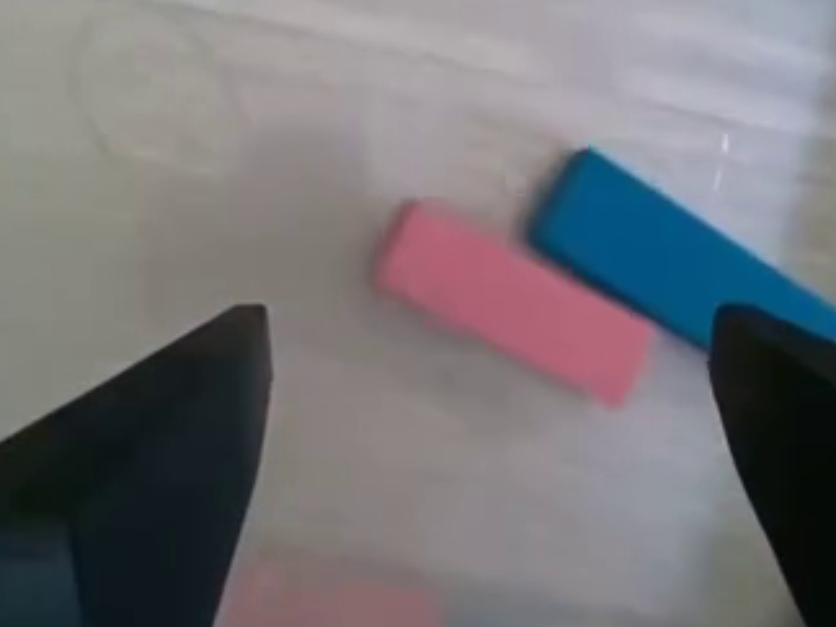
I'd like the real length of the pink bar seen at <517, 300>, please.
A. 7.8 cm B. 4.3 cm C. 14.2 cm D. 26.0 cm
A
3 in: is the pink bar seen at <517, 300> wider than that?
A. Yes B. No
B
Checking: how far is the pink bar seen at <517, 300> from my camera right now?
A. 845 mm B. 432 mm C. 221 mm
C
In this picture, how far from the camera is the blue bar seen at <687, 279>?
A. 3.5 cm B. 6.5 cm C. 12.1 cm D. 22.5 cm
D
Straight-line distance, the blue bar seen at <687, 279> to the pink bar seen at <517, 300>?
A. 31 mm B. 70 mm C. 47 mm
C
